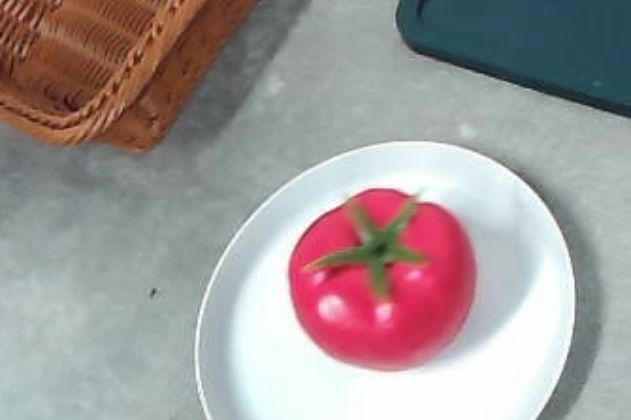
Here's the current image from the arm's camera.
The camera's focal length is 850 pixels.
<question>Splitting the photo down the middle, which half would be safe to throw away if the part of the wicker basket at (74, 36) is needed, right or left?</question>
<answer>right</answer>
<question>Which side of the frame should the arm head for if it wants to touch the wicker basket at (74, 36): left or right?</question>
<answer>left</answer>
